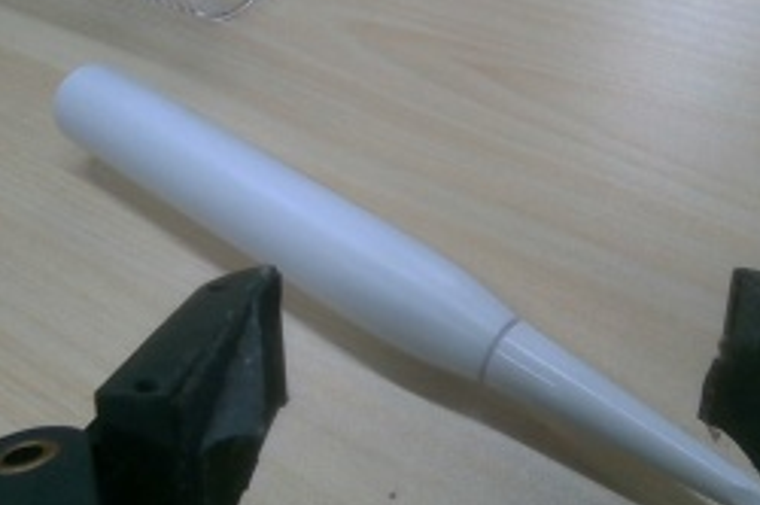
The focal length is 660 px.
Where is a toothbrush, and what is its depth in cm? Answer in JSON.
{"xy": [314, 241], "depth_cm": 15.7}
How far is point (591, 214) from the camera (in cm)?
18.2
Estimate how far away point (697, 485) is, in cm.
12.8
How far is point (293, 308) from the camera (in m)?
0.170
